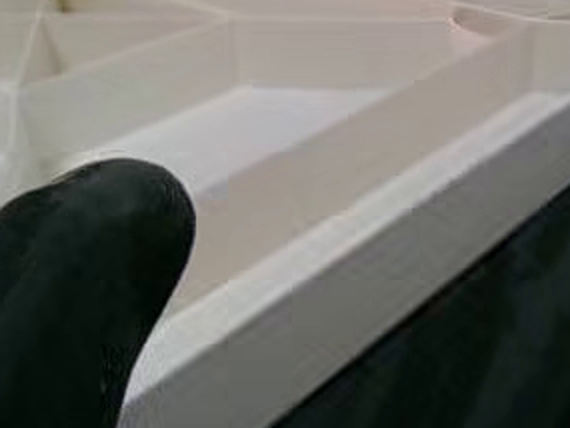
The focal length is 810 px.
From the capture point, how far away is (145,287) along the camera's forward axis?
0.088m

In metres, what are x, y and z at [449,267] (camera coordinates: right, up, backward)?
(0.047, -0.015, -0.234)

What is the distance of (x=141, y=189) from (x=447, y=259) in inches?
6.00

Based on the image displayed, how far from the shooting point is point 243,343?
187 mm

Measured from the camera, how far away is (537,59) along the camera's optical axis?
0.307 metres

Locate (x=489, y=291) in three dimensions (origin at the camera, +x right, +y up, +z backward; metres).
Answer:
(0.058, -0.022, -0.232)

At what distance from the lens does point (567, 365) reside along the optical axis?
0.205m

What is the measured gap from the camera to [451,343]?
21.7 cm

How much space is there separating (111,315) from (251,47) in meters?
0.297

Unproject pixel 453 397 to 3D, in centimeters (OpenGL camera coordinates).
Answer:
(4.1, -4.4, -20.2)

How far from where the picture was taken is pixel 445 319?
226 mm

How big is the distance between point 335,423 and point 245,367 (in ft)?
0.092

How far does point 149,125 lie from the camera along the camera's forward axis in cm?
34.5

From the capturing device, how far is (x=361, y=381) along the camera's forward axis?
0.687ft

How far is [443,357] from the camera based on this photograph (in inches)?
8.41
